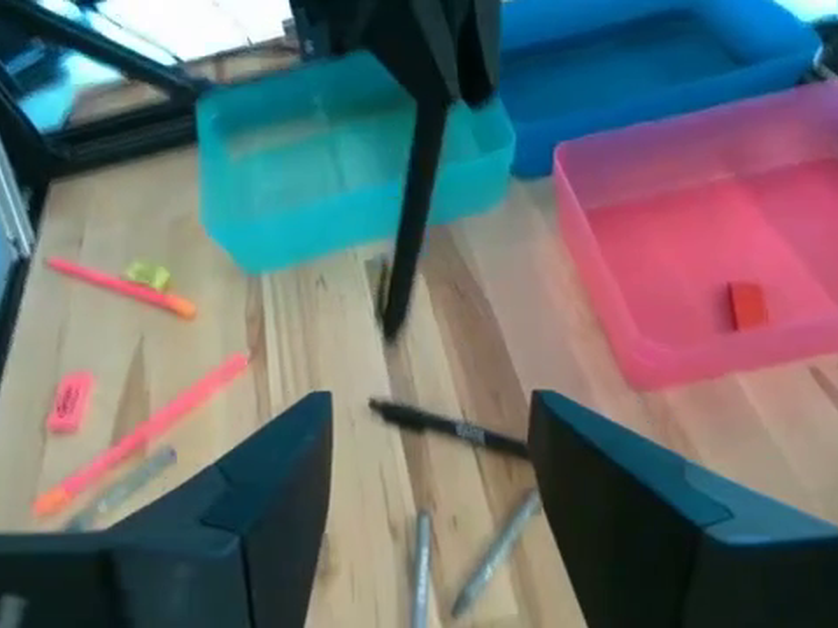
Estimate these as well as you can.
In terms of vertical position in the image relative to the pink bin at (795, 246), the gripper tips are further down.
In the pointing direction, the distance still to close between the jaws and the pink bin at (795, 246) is 316 mm.
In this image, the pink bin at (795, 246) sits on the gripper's right.
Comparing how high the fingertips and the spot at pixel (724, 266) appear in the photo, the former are lower.
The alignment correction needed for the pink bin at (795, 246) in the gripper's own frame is 294 mm to the right and 42 mm down.
